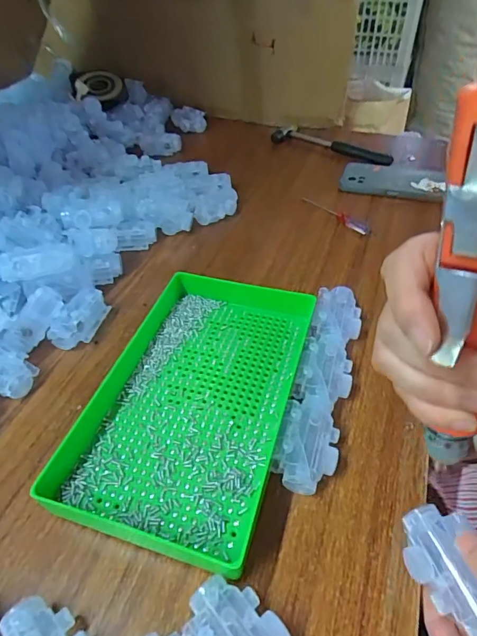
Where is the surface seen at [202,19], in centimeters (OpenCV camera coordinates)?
(-6.3, -51.5, 73.0)

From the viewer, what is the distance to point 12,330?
0.39 meters

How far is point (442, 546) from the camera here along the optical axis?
0.26m

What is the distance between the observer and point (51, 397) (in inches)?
14.84

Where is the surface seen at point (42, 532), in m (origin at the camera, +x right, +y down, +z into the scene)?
(-0.137, 0.150, 0.295)

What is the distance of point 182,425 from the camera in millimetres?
338

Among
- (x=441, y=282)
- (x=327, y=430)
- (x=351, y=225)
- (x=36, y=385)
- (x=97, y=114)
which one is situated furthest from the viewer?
(x=97, y=114)

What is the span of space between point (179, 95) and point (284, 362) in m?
0.82

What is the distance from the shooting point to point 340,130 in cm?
76.0

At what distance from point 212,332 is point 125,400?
105mm

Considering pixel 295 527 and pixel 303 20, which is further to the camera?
pixel 303 20

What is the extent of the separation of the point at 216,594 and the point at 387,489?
0.471 ft

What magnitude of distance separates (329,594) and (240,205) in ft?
1.53

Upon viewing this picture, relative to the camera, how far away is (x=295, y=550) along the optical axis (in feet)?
0.93

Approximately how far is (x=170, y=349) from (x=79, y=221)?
0.21m

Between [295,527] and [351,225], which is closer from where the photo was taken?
[295,527]

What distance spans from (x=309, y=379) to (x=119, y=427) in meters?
0.16

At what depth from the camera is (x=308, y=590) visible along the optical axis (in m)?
0.27

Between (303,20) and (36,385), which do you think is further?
(303,20)

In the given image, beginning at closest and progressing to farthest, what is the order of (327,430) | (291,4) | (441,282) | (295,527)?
(441,282) < (295,527) < (327,430) < (291,4)

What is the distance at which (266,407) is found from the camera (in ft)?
1.15

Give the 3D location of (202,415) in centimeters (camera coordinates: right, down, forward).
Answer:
(-3.0, 7.9, 34.5)

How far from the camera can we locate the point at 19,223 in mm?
460
